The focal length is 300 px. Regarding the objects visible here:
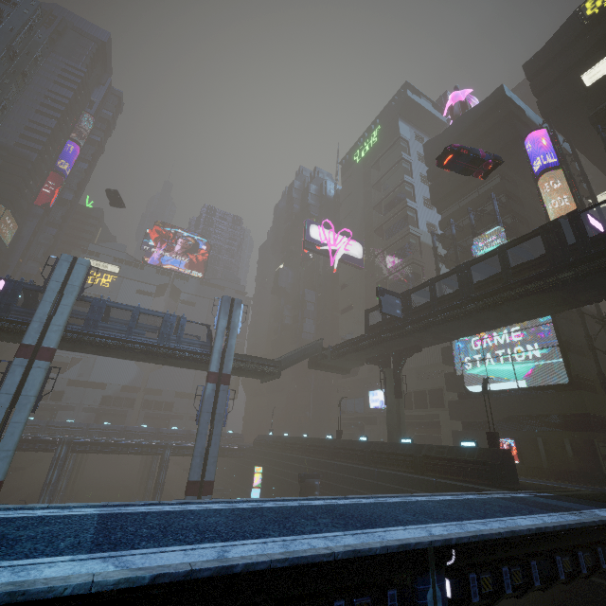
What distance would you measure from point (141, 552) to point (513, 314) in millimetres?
25360

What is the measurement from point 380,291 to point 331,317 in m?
45.5

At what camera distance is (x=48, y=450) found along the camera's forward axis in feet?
135

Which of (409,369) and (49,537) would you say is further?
(409,369)

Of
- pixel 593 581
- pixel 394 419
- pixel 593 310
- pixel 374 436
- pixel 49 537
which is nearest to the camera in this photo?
pixel 49 537

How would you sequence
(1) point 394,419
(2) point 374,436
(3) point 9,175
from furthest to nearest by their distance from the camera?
1. (3) point 9,175
2. (2) point 374,436
3. (1) point 394,419

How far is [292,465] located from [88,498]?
5845 cm

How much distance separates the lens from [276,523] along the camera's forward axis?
7125 mm

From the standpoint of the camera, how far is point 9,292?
960 inches

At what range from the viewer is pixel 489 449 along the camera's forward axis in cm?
1941

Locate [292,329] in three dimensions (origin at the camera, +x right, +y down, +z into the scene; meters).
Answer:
(-2.74, 6.56, 76.31)

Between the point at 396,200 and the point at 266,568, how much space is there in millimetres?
61868

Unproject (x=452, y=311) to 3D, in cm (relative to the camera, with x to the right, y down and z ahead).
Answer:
(1176, 71, 2389)

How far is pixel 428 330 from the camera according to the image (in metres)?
26.5

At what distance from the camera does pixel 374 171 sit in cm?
6719

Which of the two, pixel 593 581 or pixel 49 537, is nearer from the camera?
pixel 49 537

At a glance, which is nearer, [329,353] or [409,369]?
[329,353]

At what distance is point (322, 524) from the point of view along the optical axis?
730 centimetres

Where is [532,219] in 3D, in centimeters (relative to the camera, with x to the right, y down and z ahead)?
(2667, -973, 3519)

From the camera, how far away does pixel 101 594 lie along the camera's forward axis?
468cm

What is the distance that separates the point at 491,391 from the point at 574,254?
16.3m

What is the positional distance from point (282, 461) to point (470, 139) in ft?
161

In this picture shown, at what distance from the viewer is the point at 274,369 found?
109ft
